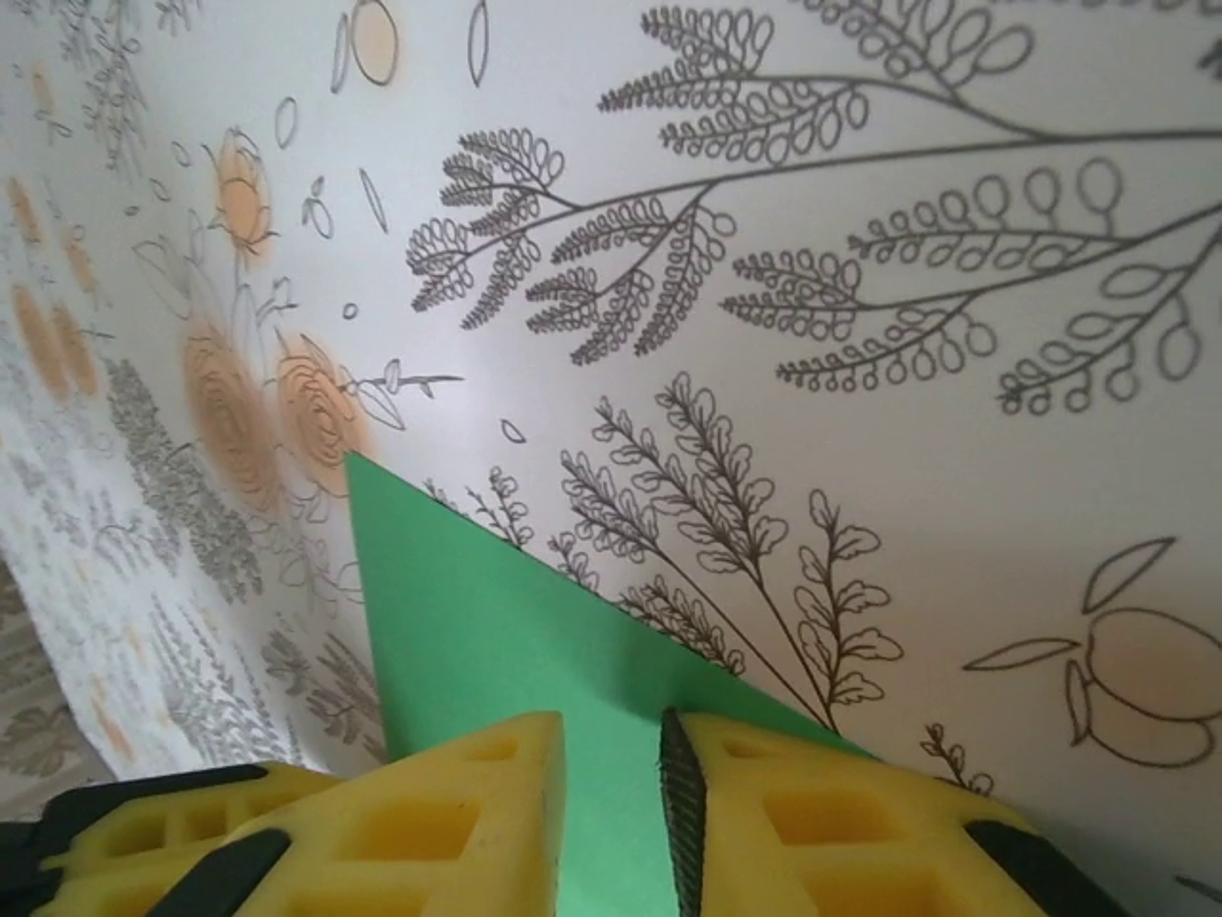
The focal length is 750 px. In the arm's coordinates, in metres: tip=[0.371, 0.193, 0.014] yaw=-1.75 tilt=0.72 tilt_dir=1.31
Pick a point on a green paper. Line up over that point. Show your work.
Green paper: at (485, 639)
Going straight down, the gripper lands at: (647, 723)
Offset right in the image ≈ -0.032 m
Offset up in the image ≈ -0.002 m
Image right, in the arm's axes = (cos(yaw), sin(yaw)) = (cos(-1.75), sin(-1.75)) = (-0.178, -0.984)
Image up, in the arm's axes = (-sin(yaw), cos(yaw)) = (0.984, -0.178)
Move = offset right × image right + offset up × image up = -0.032 × (-0.178, -0.984) + (-0.002) × (0.984, -0.178) = (0.004, 0.032) m
Target = tip + move = (0.371, 0.193) + (0.004, 0.032) = (0.375, 0.225) m
Length of the move = √(0.004² + 0.032²) = 0.032 m
Already lined up (within 0.02 m)? 0.032 ≥ 0.02, so no
